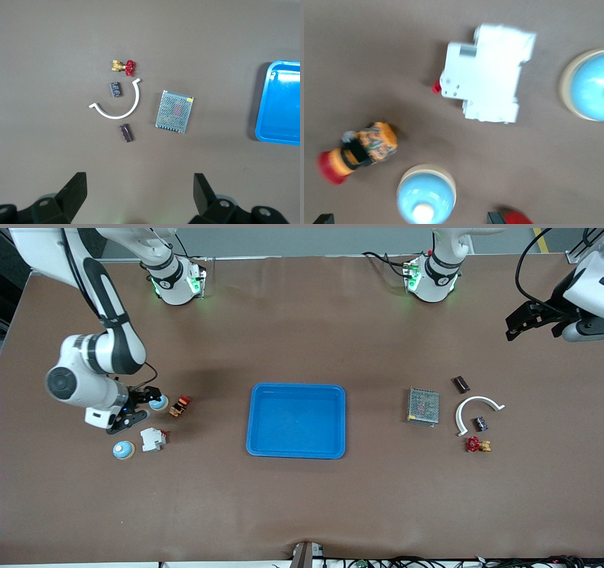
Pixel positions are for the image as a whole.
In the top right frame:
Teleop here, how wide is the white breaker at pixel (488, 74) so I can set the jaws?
About 6.1 centimeters

